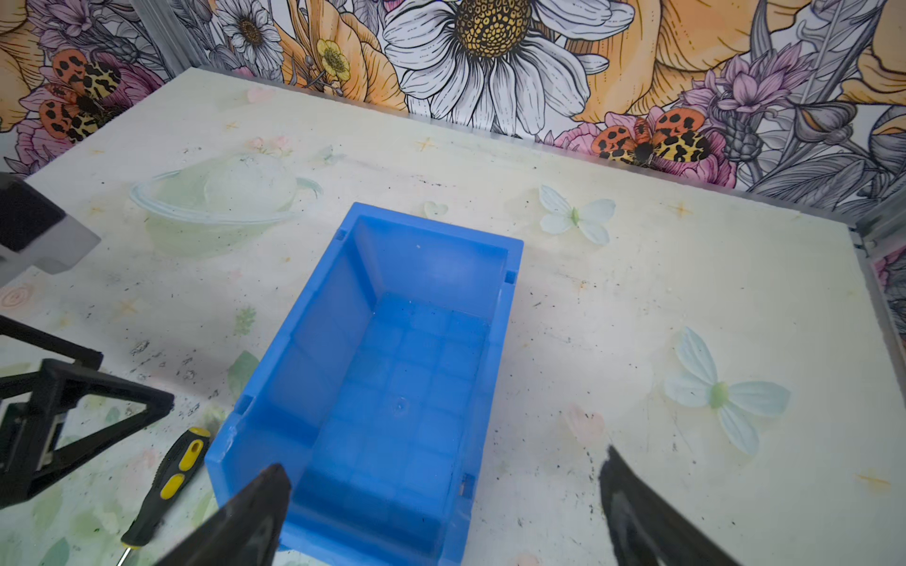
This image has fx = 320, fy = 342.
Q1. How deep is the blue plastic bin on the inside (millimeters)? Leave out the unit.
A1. 111

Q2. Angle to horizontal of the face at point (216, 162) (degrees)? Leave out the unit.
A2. 0

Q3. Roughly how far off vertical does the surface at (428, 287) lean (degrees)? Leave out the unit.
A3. 2

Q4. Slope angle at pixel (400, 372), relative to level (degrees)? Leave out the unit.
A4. 2

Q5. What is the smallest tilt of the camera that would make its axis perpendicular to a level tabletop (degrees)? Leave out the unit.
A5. 34

